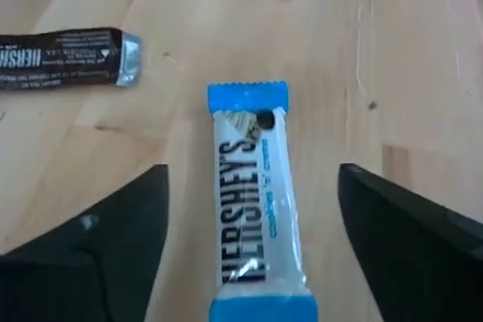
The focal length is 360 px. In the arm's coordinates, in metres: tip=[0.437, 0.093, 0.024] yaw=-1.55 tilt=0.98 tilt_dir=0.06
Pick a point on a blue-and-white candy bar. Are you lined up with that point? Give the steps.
Blue-and-white candy bar: pixel (256, 223)
Spot straight below the gripper: (263, 206)
Gap right in the image: about -0.003 m
Gap up in the image: about -0.005 m
Image right, in the arm's axes = (cos(yaw), sin(yaw)) = (cos(-1.55), sin(-1.55)) = (0.021, -1.000)
Image up, in the arm's axes = (-sin(yaw), cos(yaw)) = (1.000, 0.021)
Move = gap right * image right + gap up * image up = -0.003 * (0.021, -1.000) + (-0.005) * (1.000, 0.021) = (-0.005, 0.003) m
New position = tip + move = (0.437, 0.093) + (-0.005, 0.003) = (0.432, 0.096) m
Distance to move = sqrt((-0.005)^2 + 0.003^2) = 0.006 m
Lined up (within 0.02 m)? 0.006 < 0.02, so yes
